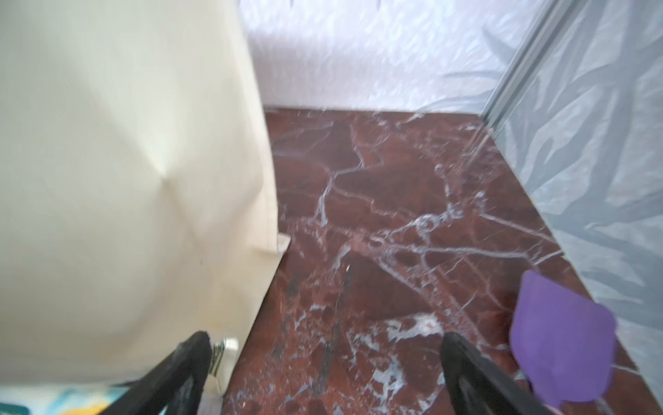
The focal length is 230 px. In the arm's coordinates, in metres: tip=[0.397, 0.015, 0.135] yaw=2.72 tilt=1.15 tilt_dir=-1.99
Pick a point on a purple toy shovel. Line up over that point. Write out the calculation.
Purple toy shovel: pixel (563, 341)
Where the gripper would land: (323, 377)
Offset right in the picture ~ 0.205 m
Offset up in the picture ~ 0.024 m
Picture right, in the arm's axes = (cos(yaw), sin(yaw)) = (cos(2.72), sin(2.72)) = (-0.912, 0.409)
Picture up, in the arm's axes = (-sin(yaw), cos(yaw)) = (-0.409, -0.912)
Move = offset right * picture right + offset up * picture up = 0.205 * (-0.912, 0.409) + 0.024 * (-0.409, -0.912) = (-0.197, 0.062) m
New position = tip + move = (0.397, 0.015) + (-0.197, 0.062) = (0.200, 0.077) m
Distance to move = sqrt((-0.197)**2 + 0.062**2) = 0.207 m
Lined up before the move (within 0.02 m)? 0.207 >= 0.02, so no
